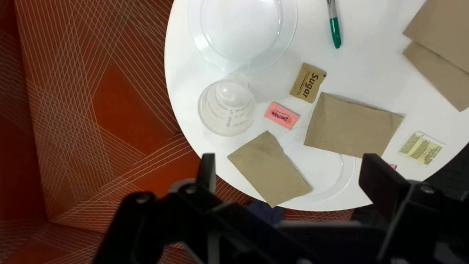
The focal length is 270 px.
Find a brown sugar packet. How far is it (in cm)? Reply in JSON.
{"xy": [308, 82], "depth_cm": 49.4}
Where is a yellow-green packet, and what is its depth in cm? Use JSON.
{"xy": [421, 148], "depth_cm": 52.4}
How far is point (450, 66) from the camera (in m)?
0.461
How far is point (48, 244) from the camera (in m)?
1.038
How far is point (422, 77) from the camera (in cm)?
47.4
